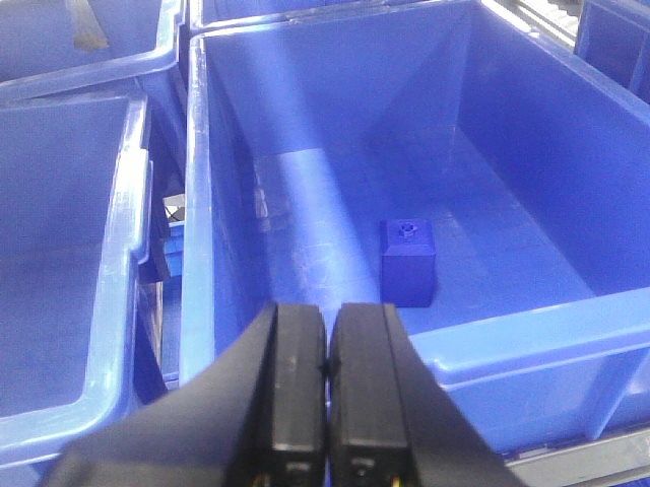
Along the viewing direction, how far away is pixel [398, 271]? 42.6cm, roughly.
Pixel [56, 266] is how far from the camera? It's about 53.9cm away.
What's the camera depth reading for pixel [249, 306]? About 44.0cm from the camera.
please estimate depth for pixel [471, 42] 61.3cm from the camera.
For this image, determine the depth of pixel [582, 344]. It's about 24.0cm away.
